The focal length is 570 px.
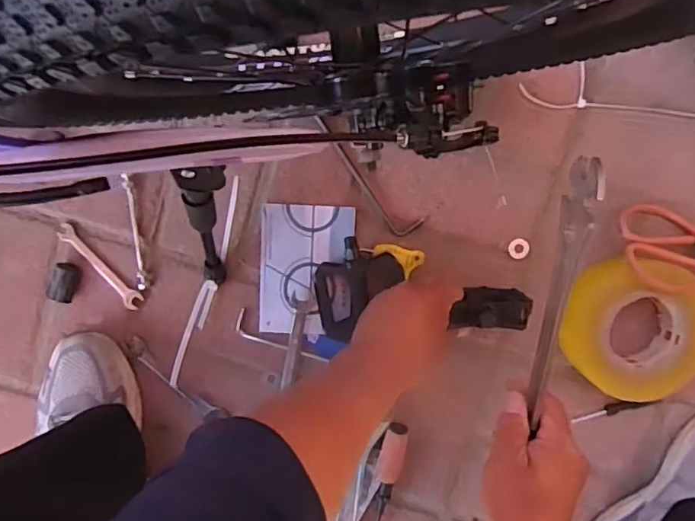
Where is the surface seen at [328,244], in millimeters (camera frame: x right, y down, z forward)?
(-21, -18, 621)

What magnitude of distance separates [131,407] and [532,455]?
431 millimetres

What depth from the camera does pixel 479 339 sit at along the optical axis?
24.82 inches

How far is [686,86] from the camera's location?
58.6 cm

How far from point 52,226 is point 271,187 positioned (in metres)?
0.250

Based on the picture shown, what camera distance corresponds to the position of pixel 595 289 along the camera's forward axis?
59.1cm

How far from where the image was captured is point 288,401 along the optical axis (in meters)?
0.419

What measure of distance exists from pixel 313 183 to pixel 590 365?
357mm

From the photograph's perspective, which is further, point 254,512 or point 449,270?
point 449,270

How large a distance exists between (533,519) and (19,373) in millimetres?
573

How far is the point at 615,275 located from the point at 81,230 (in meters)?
0.574

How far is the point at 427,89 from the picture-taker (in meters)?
0.293

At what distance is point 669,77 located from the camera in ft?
1.924

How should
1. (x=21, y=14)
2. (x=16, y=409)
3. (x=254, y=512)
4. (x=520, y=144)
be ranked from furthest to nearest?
(x=16, y=409), (x=520, y=144), (x=254, y=512), (x=21, y=14)

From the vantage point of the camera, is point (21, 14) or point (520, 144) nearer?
point (21, 14)

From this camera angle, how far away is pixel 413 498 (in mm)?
663

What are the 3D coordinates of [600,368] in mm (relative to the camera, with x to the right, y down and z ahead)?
(271, 115, 607)

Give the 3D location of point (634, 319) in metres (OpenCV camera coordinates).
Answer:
(0.320, 0.066, 0.634)

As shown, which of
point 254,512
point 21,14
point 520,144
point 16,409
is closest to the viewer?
point 21,14

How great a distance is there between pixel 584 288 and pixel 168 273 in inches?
17.73

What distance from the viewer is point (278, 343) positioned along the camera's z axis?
2.086ft

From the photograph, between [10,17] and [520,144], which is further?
[520,144]

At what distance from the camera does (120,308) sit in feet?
2.096
